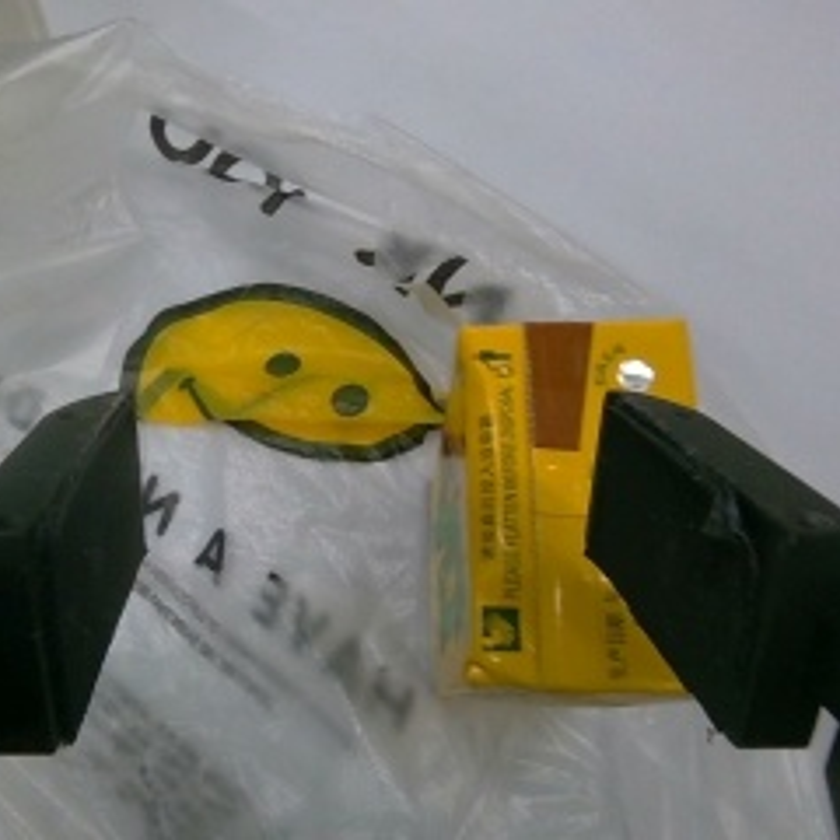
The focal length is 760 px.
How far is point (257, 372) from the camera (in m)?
0.251
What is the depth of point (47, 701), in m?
0.071
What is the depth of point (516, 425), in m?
0.130
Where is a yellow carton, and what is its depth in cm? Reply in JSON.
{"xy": [533, 621], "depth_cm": 11.9}
